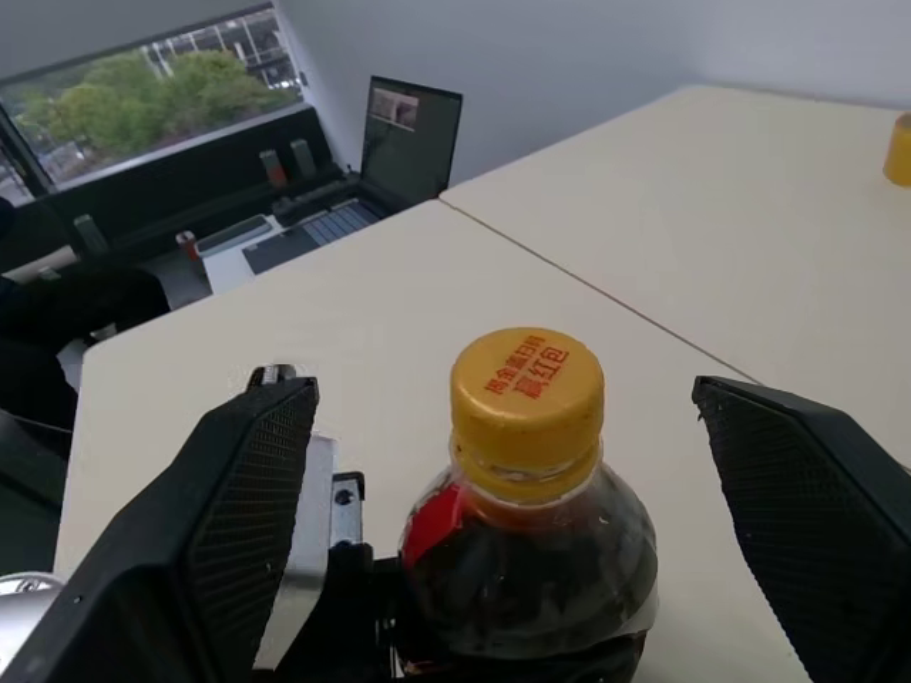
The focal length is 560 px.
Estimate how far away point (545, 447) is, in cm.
8.7
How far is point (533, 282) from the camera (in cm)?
48.0
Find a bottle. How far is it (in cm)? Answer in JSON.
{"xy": [530, 522], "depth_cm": 10.5}
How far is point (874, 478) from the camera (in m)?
0.064
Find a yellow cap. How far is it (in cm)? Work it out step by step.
Location: (527, 387)
Edges: (528, 327), (528, 501)
Size in the image = 501 - 327 = 174 px
Physical size: about 3.0 cm
Distance = focal length * physical size / size in the image = 560 * 3.0 / 174 = 9.7 cm
